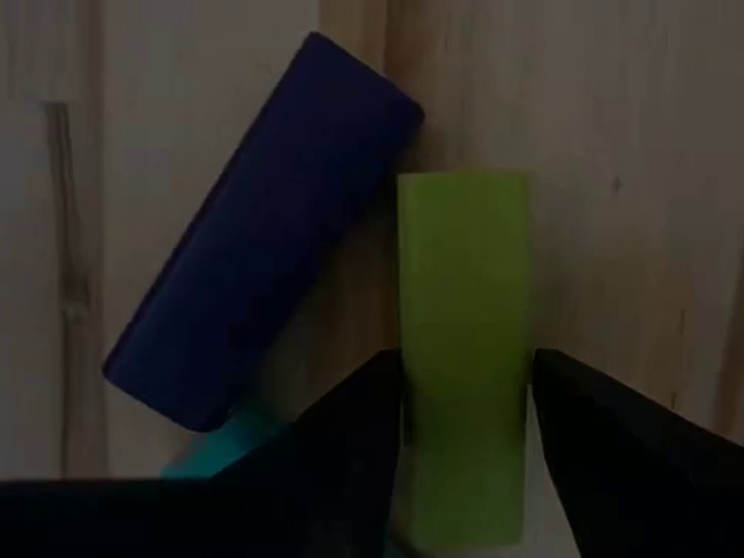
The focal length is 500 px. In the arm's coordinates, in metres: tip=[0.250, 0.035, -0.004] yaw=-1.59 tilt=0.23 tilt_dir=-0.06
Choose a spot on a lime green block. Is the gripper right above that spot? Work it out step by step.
Lime green block: pixel (462, 208)
Spot straight below the gripper: (469, 371)
Error right in the picture ≈ -0.004 m
Error up in the picture ≈ 0.035 m
Picture right, in the arm's axes = (cos(yaw), sin(yaw)) = (cos(-1.59), sin(-1.59)) = (-0.019, -1.000)
Picture up, in the arm's axes = (-sin(yaw), cos(yaw)) = (1.000, -0.019)
Move = error right × picture right + error up × picture up = -0.004 × (-0.019, -1.000) + 0.035 × (1.000, -0.019) = (0.035, 0.003) m
Target = tip + move = (0.250, 0.035) + (0.035, 0.003) = (0.285, 0.038) m
Length of the move = √(0.035² + 0.003²) = 0.035 m
Lined up (within 0.02 m)? 0.035 ≥ 0.02, so no
